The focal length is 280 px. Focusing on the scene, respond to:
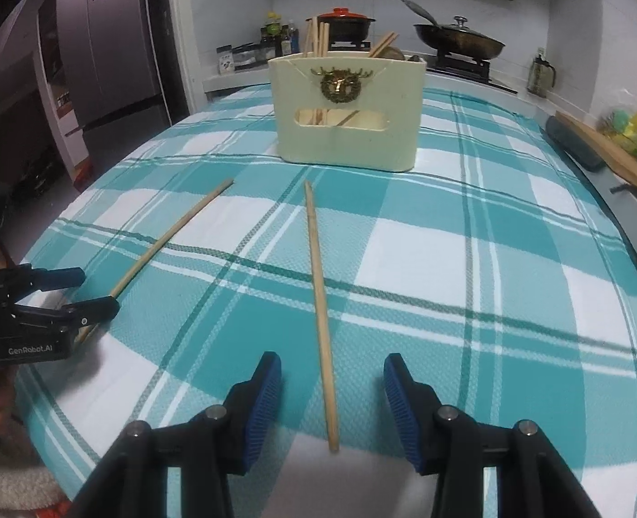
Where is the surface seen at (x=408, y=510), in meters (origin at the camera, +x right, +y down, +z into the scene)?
(0.040, 0.112, 0.082)

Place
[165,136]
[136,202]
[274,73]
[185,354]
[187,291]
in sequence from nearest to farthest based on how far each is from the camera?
[185,354], [187,291], [274,73], [136,202], [165,136]

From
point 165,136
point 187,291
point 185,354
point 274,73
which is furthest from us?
point 165,136

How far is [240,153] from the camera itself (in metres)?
0.347

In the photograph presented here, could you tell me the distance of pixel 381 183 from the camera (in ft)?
0.874

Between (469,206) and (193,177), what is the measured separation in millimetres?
312

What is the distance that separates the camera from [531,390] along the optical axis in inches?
4.45

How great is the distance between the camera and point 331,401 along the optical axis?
0.415 ft

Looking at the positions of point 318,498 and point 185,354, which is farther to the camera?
point 185,354

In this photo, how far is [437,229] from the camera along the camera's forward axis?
0.214 metres

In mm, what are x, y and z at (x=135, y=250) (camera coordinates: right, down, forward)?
(-173, -12, 224)

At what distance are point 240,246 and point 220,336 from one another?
7.9 centimetres

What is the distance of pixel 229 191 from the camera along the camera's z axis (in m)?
0.274

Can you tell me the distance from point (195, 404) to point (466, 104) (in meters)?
0.745

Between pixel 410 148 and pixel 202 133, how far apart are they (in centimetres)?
36.9

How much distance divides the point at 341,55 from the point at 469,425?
396mm

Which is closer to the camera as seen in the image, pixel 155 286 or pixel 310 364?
pixel 310 364

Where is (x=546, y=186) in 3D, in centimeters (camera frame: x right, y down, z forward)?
(29.9, -10.5, 26.9)

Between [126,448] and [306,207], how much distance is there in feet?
0.718

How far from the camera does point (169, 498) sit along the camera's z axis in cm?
8.4

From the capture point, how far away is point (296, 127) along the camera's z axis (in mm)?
274

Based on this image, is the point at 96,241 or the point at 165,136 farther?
the point at 165,136

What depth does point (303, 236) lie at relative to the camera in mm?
216
